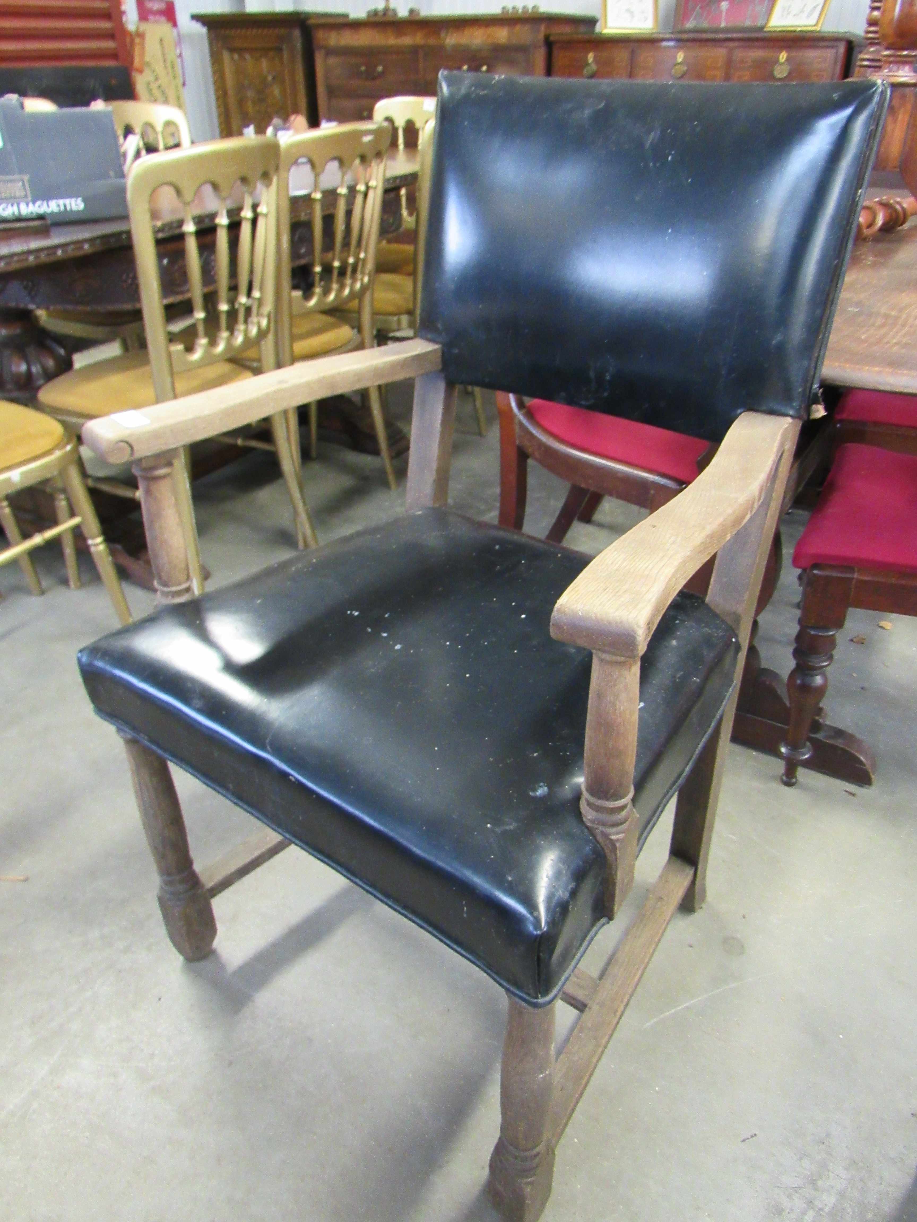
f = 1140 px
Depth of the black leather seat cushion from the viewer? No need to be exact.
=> 108 centimeters
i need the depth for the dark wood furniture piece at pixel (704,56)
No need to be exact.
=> 337 centimeters
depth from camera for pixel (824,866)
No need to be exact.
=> 152 centimeters
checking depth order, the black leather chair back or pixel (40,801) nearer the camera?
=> The black leather chair back
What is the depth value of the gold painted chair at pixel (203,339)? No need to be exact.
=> 196 centimeters
